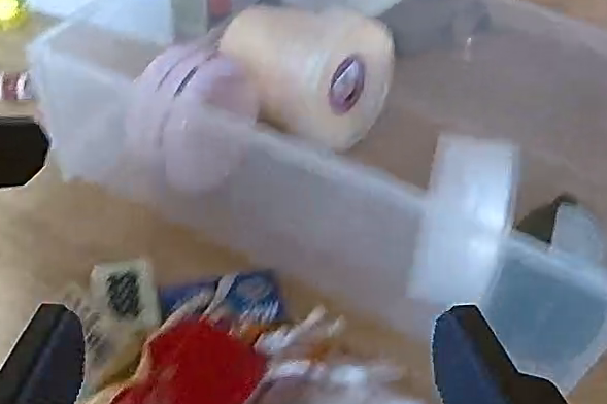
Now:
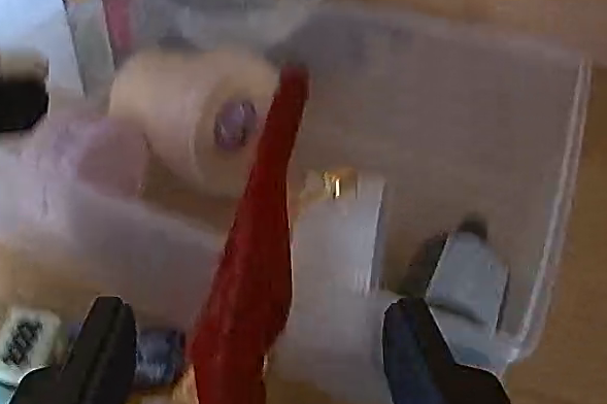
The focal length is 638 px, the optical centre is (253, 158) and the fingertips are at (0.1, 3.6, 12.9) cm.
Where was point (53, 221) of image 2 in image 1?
[162, 156]
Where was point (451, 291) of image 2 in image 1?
[569, 253]
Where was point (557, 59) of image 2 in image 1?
out of view
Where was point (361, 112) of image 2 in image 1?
[460, 86]
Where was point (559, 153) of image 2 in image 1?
out of view
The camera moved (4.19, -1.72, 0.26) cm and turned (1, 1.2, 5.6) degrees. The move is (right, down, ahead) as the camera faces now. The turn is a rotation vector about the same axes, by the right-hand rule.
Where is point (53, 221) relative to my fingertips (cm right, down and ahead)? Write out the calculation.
Same point in image 1: (162, 156)
Lens distortion: too large to triangulate
Depth: about 24.9 cm
Right of the camera: about -8.1 cm
Down from the camera: about 2.5 cm
From the fingertips = (right, down, depth) - fingertips = (-8.1, 2.5, 24.9) - (0.1, 3.6, 12.9) = (-8.2, -1.1, 12.0) cm
Is that point where the fingertips would close? no
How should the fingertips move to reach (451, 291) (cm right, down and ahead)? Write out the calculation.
Same point in image 1: (569, 253)
Lens distortion: too large to triangulate
Depth: about 21.0 cm
Right of the camera: about 6.9 cm
Down from the camera: about 4.6 cm
From the fingertips = (right, down, depth) - fingertips = (6.9, 4.6, 21.0) - (0.1, 3.6, 12.9) = (6.8, 1.0, 8.1) cm
Is that point where the fingertips would close? no
